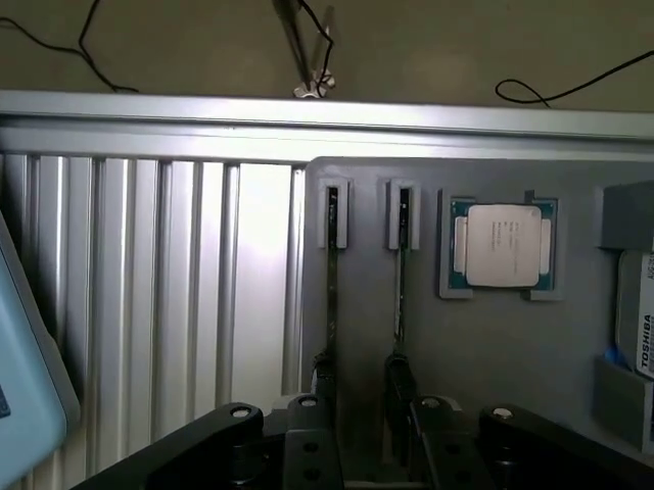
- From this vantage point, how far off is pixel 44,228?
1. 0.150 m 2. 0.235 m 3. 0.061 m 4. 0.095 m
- 2. 0.235 m
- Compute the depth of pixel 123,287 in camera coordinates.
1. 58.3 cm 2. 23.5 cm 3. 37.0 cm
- 2. 23.5 cm
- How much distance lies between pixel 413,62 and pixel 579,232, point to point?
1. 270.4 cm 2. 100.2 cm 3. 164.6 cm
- 2. 100.2 cm
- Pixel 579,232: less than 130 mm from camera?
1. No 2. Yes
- 1. No
